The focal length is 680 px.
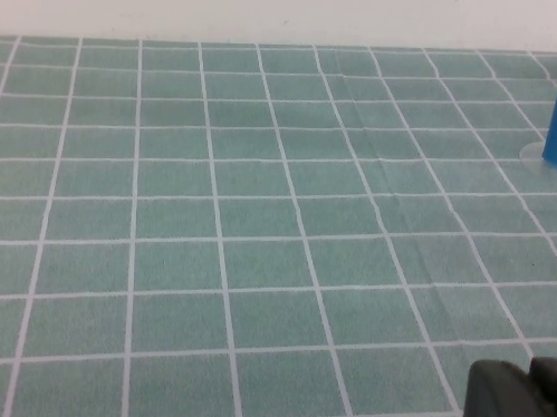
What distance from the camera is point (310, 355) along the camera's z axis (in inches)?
12.72

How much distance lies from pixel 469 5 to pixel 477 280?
0.333 m

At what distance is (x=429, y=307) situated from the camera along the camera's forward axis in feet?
1.171

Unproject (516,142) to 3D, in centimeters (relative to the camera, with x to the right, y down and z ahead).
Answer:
(17.4, -4.8, 50.6)

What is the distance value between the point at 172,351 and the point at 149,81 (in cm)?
27.5

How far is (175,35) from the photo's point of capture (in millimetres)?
596

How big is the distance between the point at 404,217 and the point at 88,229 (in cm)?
18.8

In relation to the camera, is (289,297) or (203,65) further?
(203,65)

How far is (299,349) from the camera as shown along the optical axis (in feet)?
1.067

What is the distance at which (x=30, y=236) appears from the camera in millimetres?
371

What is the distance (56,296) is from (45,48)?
11.39 inches

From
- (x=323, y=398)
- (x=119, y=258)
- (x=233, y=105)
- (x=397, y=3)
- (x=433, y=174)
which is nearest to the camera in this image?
(x=323, y=398)

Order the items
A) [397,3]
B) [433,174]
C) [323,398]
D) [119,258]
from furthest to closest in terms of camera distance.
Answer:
1. [397,3]
2. [433,174]
3. [119,258]
4. [323,398]

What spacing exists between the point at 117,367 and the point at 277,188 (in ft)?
0.548

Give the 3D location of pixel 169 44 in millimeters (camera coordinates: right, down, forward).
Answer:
(-94, -141, 588)

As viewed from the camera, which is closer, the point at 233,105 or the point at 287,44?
the point at 233,105

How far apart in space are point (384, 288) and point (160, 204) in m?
0.142

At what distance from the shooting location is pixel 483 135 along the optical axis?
1.675 feet

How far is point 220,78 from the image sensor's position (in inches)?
21.50

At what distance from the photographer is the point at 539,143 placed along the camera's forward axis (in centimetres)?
50.6

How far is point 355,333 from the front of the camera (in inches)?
13.25

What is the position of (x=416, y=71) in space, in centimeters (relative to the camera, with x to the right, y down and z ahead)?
(11.8, -11.6, 58.9)

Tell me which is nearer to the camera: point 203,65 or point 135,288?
point 135,288
